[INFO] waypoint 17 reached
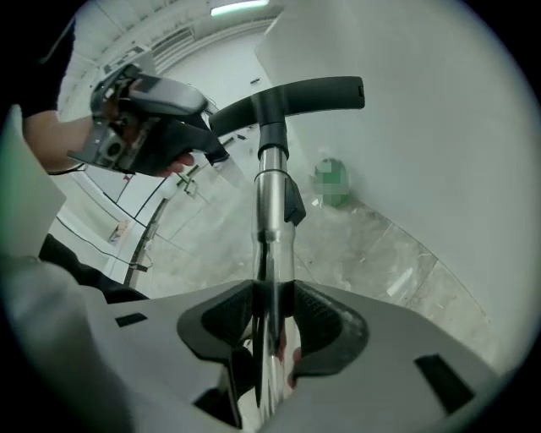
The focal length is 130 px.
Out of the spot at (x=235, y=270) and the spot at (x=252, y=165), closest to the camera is the spot at (x=235, y=270).
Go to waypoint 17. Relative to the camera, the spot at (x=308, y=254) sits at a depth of 0.398 meters.
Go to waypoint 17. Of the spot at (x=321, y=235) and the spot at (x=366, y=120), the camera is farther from the spot at (x=321, y=235).
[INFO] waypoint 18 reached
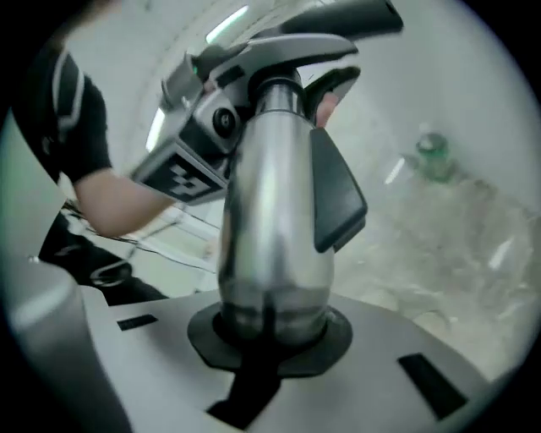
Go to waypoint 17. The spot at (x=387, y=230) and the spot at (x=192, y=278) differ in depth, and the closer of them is the spot at (x=387, y=230).
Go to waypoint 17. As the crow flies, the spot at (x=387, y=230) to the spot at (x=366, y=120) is 0.308 meters.
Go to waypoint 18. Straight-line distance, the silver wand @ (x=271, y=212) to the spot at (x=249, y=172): 0.033 meters.
